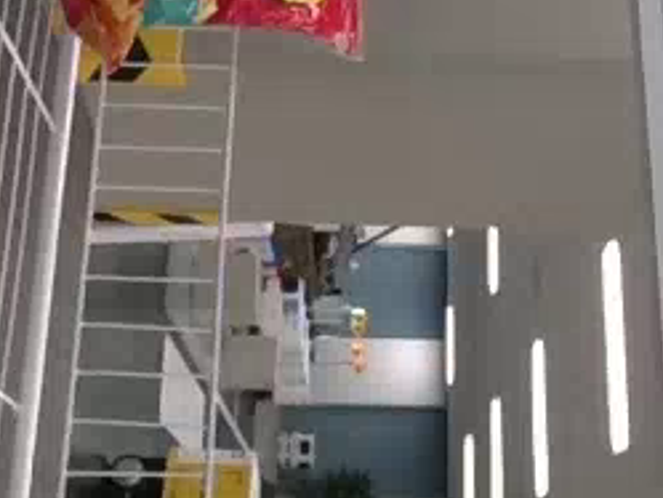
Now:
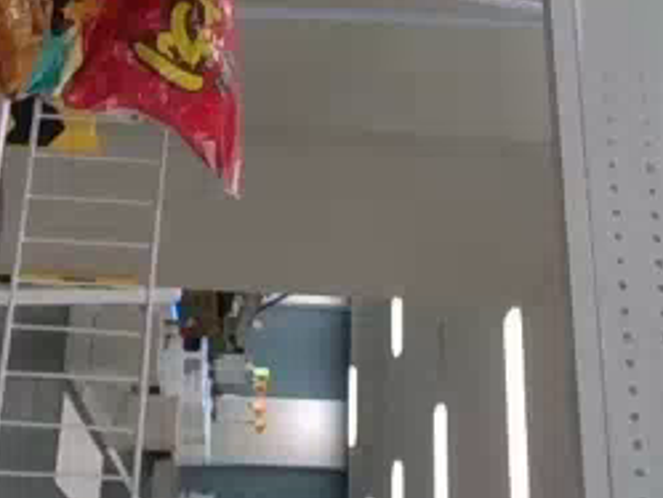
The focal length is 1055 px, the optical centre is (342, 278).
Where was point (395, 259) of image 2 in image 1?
[481, 181]
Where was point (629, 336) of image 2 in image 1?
out of view
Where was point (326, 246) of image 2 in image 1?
[415, 176]
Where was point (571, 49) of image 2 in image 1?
out of view
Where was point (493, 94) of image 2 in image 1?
[583, 12]
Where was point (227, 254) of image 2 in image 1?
[316, 187]
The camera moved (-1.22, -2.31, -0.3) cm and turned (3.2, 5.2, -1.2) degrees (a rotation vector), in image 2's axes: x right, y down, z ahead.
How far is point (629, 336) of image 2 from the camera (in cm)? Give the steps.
Match in image 1: out of view, so can't triangulate
Depth by eye ≈ 61.5 cm
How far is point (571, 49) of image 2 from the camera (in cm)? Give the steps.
Match in image 1: out of view, so can't triangulate
Depth by eye ≈ 68.1 cm
